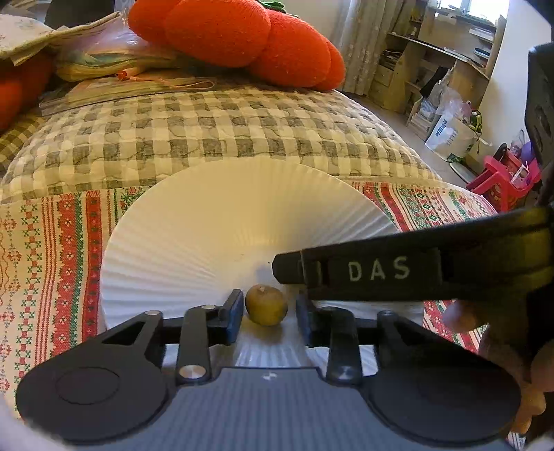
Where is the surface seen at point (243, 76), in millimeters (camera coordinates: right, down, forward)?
(-38, -241, 333)

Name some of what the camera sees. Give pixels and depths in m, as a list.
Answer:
- large orange knitted pumpkin-shaped cushion [235,35]: 0.226 m
- grey-and-cream checked quilt [194,132]: 0.214 m
- white ribbed paper plate [194,222]: 0.188 m
- small yellow-green round fruit [266,305]: 0.149 m

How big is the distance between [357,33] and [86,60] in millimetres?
1991

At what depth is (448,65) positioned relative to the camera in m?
1.184

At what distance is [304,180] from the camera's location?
22.2 cm

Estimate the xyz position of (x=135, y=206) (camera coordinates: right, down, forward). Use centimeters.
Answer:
(-9.5, -2.2, 16.6)

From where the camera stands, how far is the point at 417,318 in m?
0.138

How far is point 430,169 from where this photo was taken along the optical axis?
328 millimetres

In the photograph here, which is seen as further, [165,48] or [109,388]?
[165,48]

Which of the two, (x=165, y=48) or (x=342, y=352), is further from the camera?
(x=165, y=48)

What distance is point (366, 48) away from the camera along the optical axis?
153.4 centimetres

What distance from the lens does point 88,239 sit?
0.596 ft

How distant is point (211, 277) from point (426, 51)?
2451 millimetres

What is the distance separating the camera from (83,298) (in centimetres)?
15.6

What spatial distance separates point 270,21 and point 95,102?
0.240 metres

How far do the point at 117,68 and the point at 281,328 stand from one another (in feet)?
1.377

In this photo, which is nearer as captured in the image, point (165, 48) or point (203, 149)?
point (203, 149)

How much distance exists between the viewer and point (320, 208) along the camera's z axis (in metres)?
0.213
